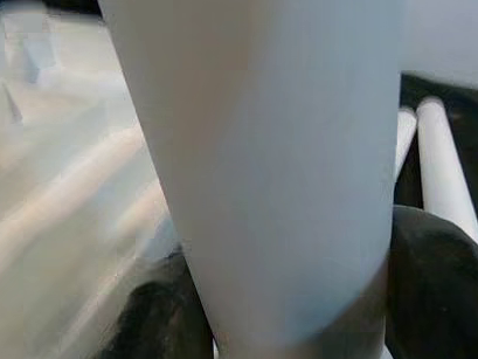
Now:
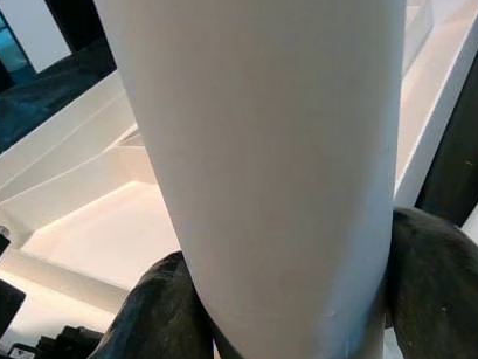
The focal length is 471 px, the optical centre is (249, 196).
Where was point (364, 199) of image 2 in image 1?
moved
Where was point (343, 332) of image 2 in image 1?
moved
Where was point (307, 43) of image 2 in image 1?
out of view
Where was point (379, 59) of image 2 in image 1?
moved
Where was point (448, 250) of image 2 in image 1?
on the gripper
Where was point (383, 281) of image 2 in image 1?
on the gripper
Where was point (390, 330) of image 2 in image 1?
on the gripper
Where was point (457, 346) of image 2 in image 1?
on the gripper
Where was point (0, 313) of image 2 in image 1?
out of view
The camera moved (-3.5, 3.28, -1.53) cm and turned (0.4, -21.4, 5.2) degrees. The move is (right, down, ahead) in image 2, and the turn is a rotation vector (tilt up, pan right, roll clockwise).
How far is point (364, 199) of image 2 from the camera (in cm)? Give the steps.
Same point in image 1: it moved, so can't triangulate
Depth ≈ 6.3 cm
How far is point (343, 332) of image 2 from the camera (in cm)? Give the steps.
Same point in image 1: it moved, so can't triangulate
Depth ≈ 7.3 cm
